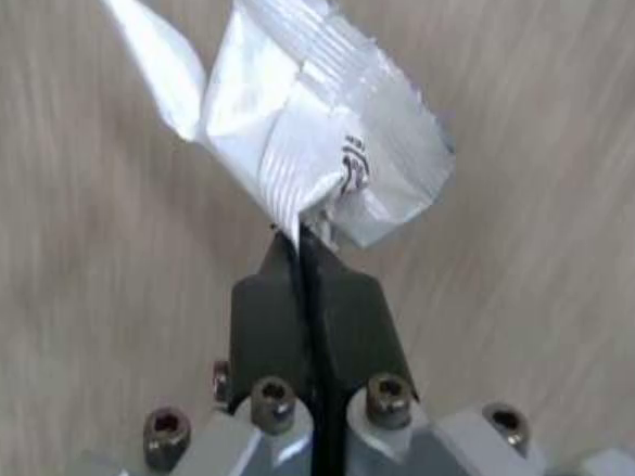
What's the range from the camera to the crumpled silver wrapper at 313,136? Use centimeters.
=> 13.8
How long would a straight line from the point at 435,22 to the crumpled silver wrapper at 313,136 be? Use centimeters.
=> 5.9
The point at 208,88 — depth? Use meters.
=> 0.141
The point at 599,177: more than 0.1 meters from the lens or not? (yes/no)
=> Yes
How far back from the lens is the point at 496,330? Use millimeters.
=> 156
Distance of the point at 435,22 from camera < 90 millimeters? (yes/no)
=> No
